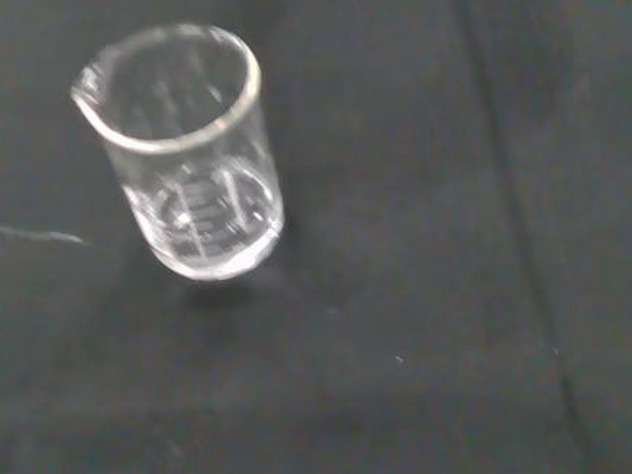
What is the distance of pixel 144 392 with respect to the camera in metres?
0.38

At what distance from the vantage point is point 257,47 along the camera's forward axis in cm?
48.8

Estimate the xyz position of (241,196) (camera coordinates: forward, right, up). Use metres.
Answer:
(0.372, -0.031, 0.017)

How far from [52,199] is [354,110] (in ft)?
0.52

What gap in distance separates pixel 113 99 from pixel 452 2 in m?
0.22

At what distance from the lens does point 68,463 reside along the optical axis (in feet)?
1.18

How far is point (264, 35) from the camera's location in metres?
0.49

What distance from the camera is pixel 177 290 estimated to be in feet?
1.32

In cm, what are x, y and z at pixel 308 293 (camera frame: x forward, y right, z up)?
(39.4, -0.4, -2.5)

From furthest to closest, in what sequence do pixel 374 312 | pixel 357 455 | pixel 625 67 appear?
pixel 625 67, pixel 374 312, pixel 357 455

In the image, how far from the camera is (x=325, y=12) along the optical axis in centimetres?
49.9

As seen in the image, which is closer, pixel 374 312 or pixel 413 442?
pixel 413 442

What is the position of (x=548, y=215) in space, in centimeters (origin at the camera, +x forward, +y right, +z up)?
(40.4, 10.6, 1.0)

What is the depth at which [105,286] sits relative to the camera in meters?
0.41

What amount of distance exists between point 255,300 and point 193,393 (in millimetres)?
49

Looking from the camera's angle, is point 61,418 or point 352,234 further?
point 352,234

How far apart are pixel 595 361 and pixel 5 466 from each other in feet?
0.79

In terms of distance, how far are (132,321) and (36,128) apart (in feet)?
0.45

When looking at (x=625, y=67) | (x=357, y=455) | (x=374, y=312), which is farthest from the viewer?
(x=625, y=67)

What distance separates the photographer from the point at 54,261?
1.372 feet

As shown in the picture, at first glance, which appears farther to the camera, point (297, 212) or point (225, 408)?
point (297, 212)

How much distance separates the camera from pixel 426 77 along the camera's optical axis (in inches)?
18.17

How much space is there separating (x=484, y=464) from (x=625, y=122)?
0.19 metres
